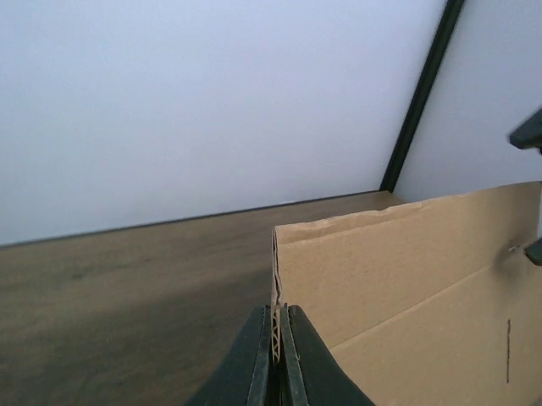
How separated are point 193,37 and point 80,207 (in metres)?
0.32

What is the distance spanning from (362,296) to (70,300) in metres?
0.37

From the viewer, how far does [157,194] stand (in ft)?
1.91

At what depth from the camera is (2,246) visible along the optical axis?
46.9cm

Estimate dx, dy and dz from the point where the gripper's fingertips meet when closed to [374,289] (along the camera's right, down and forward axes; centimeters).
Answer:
(5.4, 1.1, 8.6)

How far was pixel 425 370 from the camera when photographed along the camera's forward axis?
8.45 inches

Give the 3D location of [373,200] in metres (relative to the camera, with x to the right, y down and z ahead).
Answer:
(0.245, -0.015, 0.826)

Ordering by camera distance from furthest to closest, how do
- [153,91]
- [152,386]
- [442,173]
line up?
[442,173] → [153,91] → [152,386]

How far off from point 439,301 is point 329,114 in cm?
55.3

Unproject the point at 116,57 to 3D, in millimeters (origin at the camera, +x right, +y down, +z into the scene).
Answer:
(-217, -205, 451)

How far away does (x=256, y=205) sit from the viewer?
0.72 m

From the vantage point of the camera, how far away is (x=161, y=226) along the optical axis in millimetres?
570

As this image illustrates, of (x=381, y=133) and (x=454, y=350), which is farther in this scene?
(x=381, y=133)

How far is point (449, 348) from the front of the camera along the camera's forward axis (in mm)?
230

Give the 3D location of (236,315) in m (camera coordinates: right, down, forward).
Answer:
(-0.048, 0.139, 0.423)

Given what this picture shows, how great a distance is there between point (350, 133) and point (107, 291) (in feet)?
1.95

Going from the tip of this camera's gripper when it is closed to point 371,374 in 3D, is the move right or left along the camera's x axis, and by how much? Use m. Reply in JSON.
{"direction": "right", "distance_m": 0.053}

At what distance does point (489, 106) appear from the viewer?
704 mm

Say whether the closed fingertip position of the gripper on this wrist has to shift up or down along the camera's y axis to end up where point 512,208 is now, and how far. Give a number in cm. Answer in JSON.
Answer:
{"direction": "up", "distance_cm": 3.3}

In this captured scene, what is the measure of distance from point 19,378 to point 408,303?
1.158ft

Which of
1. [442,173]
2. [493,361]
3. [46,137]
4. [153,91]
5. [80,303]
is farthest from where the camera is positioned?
[442,173]

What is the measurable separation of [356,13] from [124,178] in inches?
20.61

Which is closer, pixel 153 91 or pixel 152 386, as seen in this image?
pixel 152 386

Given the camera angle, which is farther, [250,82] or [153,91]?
[250,82]

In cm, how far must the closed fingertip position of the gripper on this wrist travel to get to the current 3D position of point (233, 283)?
39.1

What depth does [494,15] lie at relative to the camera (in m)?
0.68

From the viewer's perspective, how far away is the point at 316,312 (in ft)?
0.52
